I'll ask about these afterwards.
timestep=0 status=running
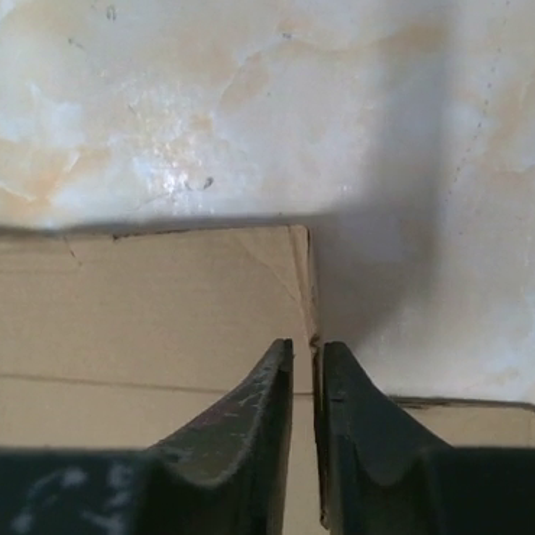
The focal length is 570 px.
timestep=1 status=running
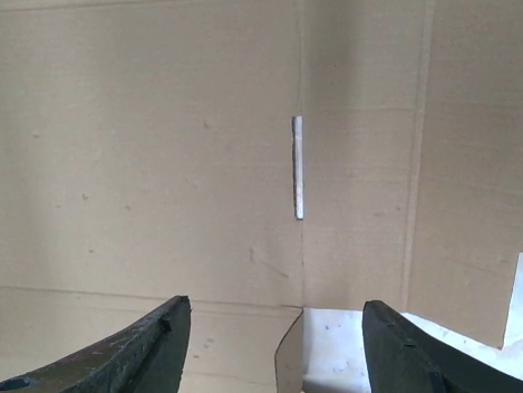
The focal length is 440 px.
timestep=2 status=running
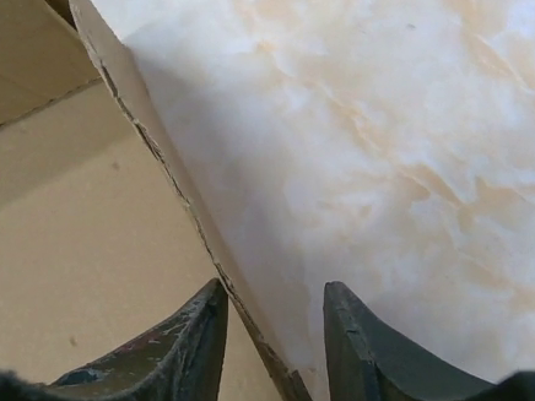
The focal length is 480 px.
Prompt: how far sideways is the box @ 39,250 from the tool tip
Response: 9.1 cm to the left

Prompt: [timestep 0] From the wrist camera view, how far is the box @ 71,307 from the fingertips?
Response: 9.5 cm

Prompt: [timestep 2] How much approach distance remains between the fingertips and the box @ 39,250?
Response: 3.4 cm

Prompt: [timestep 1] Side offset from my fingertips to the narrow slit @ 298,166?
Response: 1.3 cm to the right

